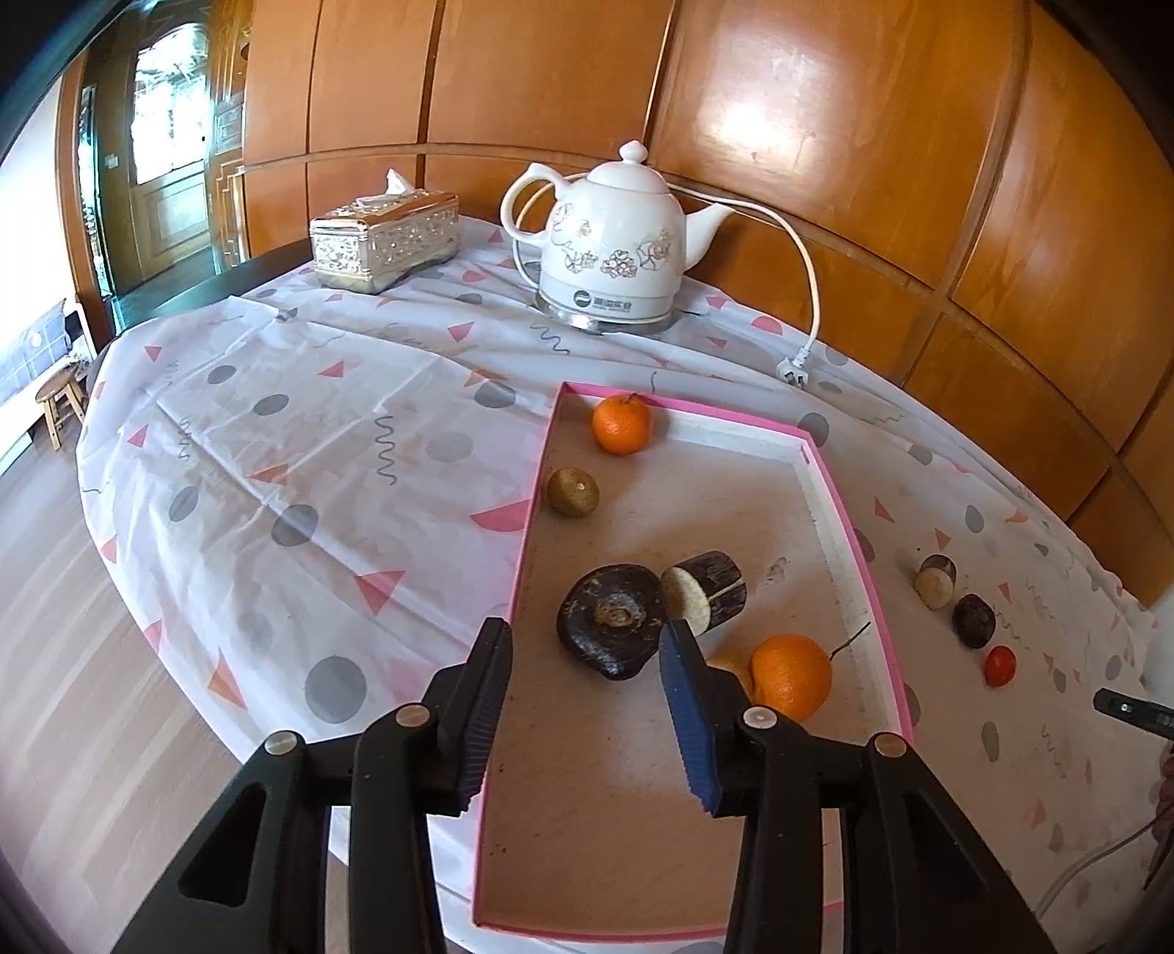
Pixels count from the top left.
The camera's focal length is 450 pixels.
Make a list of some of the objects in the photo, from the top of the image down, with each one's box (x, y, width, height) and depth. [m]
white floral electric kettle: [500, 141, 234, 192]; 0.359 m
silver tissue box: [310, 170, 149, 124]; 0.391 m
white power plug: [776, 359, 32, 30]; 0.396 m
pink-edged white box: [473, 384, 440, 559]; 0.143 m
orange fruit: [591, 394, 61, 61]; 0.272 m
brown round fruit: [547, 467, 52, 50]; 0.234 m
dark cut vegetable piece: [661, 550, 86, 86]; 0.187 m
dark cut vegetable piece: [914, 554, 43, 57]; 0.245 m
dark cut vegetable piece: [556, 564, 110, 117]; 0.183 m
orange fruit: [750, 634, 83, 88]; 0.165 m
brown round fruit: [707, 651, 47, 48]; 0.180 m

